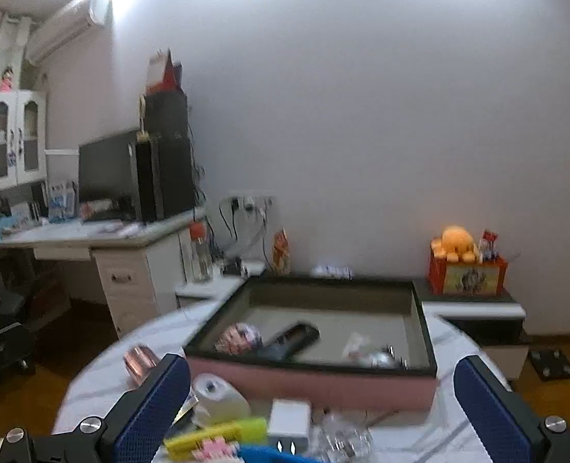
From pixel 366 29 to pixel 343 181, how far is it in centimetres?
74.2

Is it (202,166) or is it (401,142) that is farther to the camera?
(202,166)

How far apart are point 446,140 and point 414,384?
1.25 metres

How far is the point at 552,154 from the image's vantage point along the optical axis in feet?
3.54

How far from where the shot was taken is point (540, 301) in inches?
48.38

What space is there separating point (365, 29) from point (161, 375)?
1.53 metres

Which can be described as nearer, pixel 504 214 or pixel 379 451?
pixel 379 451

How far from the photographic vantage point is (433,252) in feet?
3.92

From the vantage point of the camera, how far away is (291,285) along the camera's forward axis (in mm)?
518

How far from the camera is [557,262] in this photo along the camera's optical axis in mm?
1165

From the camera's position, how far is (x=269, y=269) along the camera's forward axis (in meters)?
1.52

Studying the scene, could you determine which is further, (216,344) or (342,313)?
(342,313)

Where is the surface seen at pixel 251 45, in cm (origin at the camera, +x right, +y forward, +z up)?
(-18.3, 134.1, 90.3)

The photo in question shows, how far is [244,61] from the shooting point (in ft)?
4.48

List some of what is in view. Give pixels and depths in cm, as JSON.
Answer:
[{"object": "red box", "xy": [466, 270], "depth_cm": 111.4}, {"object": "white charger", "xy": [289, 423], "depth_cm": 25.5}, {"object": "black remote", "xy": [289, 341], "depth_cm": 39.6}, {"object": "low cabinet", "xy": [474, 311], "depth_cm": 100.8}, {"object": "rose-gold tin", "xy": [141, 363], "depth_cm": 32.2}, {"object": "pink open box", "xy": [316, 387], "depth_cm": 29.0}]

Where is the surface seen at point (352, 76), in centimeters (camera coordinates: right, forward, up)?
(28.1, 126.8, 69.8)

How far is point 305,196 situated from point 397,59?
2.528 ft

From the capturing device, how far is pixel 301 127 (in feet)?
4.51
